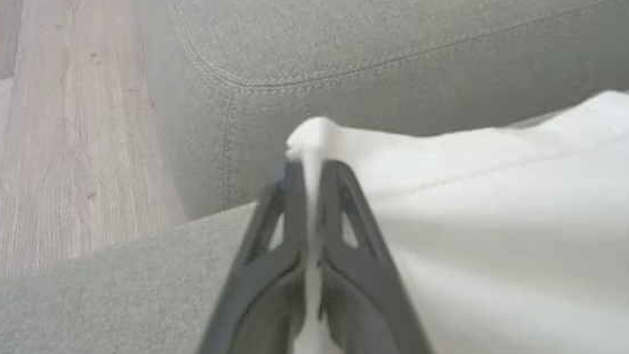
Which is the closer of the two, the point at (263, 286) or the point at (55, 107)?
point at (263, 286)
Now determine: the point at (94, 186) or the point at (50, 83), which is farther from the camera?
point at (50, 83)
does the camera sit more than 80 centimetres from the point at (212, 38)
no
Is the point at (34, 259) located more distant from the camera compared to the point at (2, 103)?
no
How far is the point at (2, 103) away from the point at (263, 286) (cm)? Just the number.
98.9
